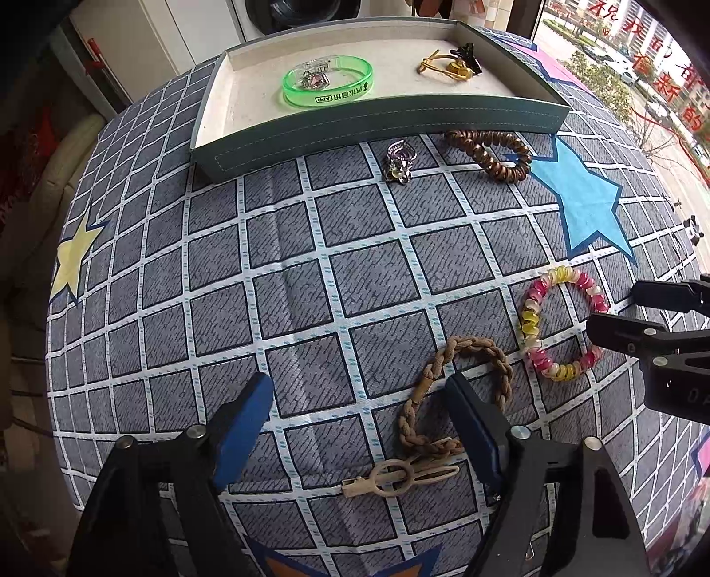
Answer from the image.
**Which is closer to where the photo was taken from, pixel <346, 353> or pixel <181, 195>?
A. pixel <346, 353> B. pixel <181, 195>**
A.

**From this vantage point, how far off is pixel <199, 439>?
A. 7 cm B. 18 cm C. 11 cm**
A.

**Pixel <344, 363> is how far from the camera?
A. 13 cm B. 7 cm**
A.

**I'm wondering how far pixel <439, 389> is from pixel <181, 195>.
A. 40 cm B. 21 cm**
B.

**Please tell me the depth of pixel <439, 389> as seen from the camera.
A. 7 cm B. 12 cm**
B.

